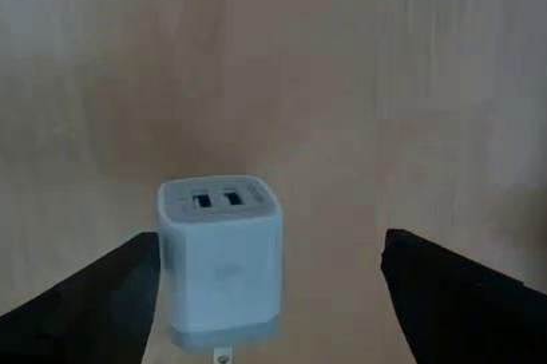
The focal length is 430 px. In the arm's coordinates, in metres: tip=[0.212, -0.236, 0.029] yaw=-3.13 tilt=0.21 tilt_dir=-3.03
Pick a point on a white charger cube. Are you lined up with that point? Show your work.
White charger cube: at (222, 262)
Spot straight below the gripper: (268, 240)
Error right in the image ≈ -0.012 m
Error up in the image ≈ -0.005 m
Image right, in the arm's axes = (cos(yaw), sin(yaw)) = (cos(-3.13), sin(-3.13)) = (-1.000, -0.012)
Image up, in the arm's axes = (-sin(yaw), cos(yaw)) = (0.012, -1.000)
Move = error right × image right + error up × image up = -0.012 × (-1.000, -0.012) + (-0.005) × (0.012, -1.000) = (0.012, 0.005) m
Target = tip + move = (0.212, -0.236) + (0.012, 0.005) = (0.224, -0.231) m
Distance to move = √(0.012² + 0.005²) = 0.013 m
Lined up (within 0.02 m)? 0.013 < 0.02, so yes
